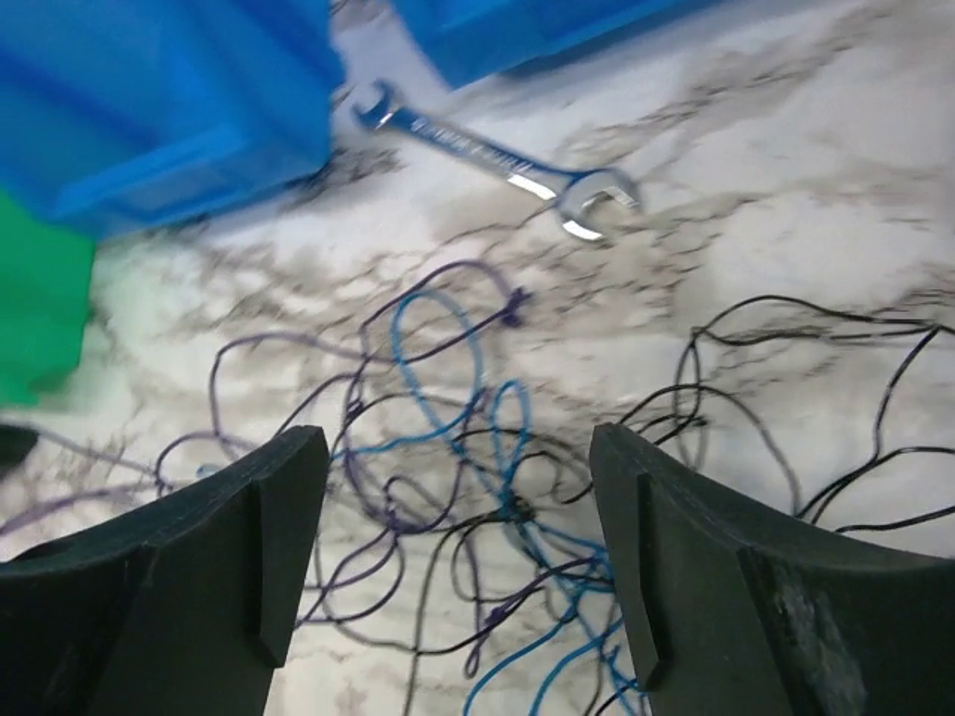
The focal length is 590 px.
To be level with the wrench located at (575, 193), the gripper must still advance twelve centimetres.
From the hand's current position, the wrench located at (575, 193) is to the right.
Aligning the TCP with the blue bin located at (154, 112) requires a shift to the left.
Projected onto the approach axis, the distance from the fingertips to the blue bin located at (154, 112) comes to twenty-five centimetres.
